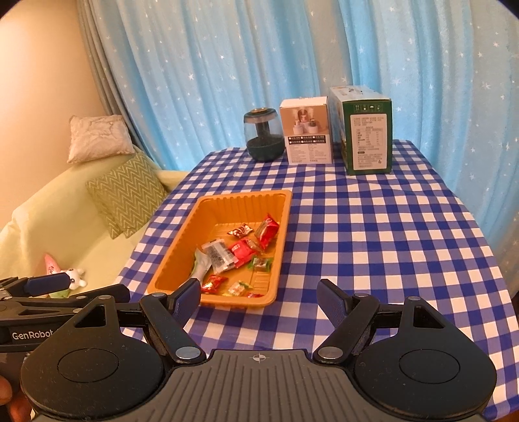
From the camera's view, relative to the orange tray seen at (172,253), the white box seen at (307,130) is on the right.
from the camera's view, the grey striped packet is, relative to the white box seen at (307,130), on the left.
To reach the orange tray seen at (172,253), the green box seen at (364,130) would have to move horizontally in the image, toward the left.
In terms of distance from the viewer, the orange tray seen at (172,253) is, compared with the white box seen at (307,130), closer.
In this photo, the way the orange tray seen at (172,253) must go, left or right, to reach the dark green jar is right.
Judged by distance to the camera, the orange tray seen at (172,253) versus the dark green jar is closer.
the dark green jar is the destination; in depth from the camera, the grey striped packet goes farther
The vertical direction in the picture that takes the grey striped packet to the green box seen at (364,130) is up.
